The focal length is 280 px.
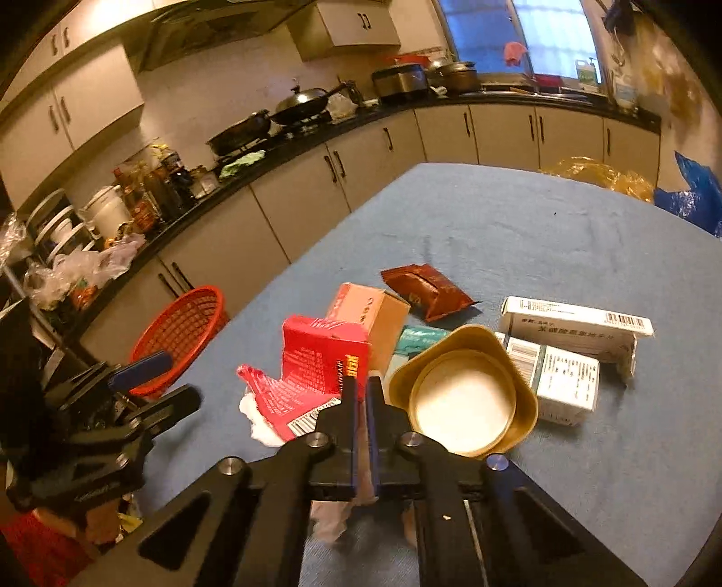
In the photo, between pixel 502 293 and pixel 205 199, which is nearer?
pixel 502 293

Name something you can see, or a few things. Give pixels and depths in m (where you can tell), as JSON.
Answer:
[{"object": "orange box", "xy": [372, 316], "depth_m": 0.155}, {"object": "gold paper bowl", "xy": [465, 397]}, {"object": "brown sachet", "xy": [426, 284], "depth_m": 0.214}, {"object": "flattened red carton", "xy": [322, 361], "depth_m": 0.143}]

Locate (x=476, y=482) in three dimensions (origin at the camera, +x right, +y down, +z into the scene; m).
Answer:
(0.034, 0.049, 0.063)

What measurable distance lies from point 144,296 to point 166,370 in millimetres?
707

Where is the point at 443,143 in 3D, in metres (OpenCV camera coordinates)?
(0.515, -0.989, 1.355)

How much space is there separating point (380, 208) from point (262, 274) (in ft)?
2.315

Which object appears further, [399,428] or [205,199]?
[205,199]

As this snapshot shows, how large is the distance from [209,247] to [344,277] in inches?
27.62

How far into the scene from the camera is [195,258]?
30.47 inches

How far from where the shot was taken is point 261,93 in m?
1.127

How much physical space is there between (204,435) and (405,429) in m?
0.206

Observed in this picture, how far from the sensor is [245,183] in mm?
813

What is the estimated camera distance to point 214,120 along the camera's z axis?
40.18 inches

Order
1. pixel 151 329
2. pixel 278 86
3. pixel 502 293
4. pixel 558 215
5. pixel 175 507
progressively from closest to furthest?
pixel 175 507 < pixel 502 293 < pixel 558 215 < pixel 151 329 < pixel 278 86

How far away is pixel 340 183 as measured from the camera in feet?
3.674

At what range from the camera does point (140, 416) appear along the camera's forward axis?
113 mm

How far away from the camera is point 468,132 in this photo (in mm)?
1199

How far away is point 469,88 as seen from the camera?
120.5cm
